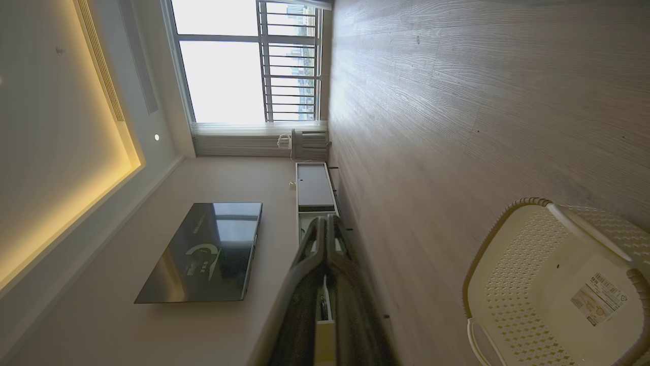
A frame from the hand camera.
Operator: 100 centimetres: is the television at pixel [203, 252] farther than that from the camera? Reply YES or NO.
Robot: YES
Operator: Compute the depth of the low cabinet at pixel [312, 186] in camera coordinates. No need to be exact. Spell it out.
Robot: Two hundred thirty-eight centimetres
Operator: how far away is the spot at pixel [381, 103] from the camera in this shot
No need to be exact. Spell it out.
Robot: One hundred forty-four centimetres
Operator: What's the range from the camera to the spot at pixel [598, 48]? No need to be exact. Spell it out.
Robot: Thirty-eight centimetres
